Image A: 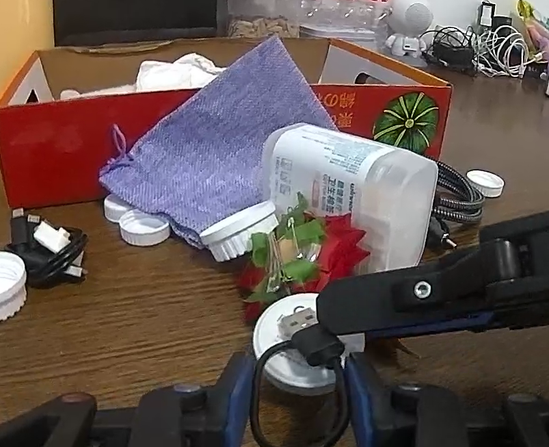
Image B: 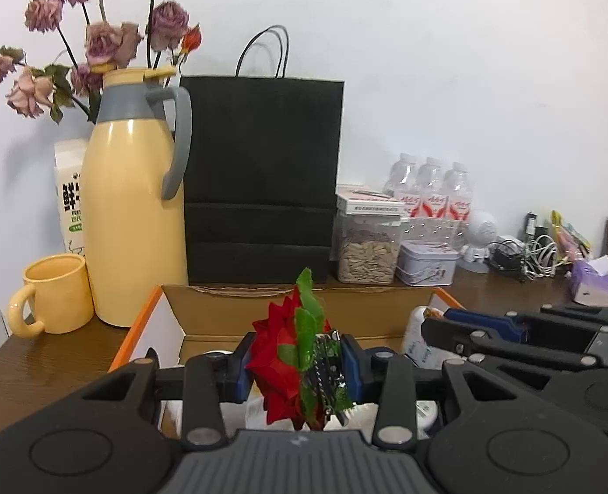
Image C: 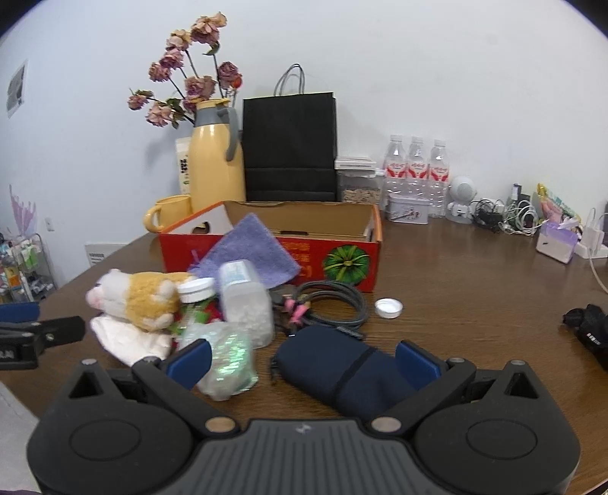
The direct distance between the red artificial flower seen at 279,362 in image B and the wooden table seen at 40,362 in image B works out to thirty-four centimetres.
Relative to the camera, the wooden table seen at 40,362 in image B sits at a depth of twenty-six centimetres.
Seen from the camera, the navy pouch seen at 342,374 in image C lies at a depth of twenty centimetres.
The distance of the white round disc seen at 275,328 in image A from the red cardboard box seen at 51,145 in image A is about twenty centimetres.
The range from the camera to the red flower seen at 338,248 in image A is twenty-two centimetres.
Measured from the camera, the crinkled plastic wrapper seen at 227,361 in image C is twenty centimetres away.
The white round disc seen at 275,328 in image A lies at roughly seventeen centimetres from the camera.
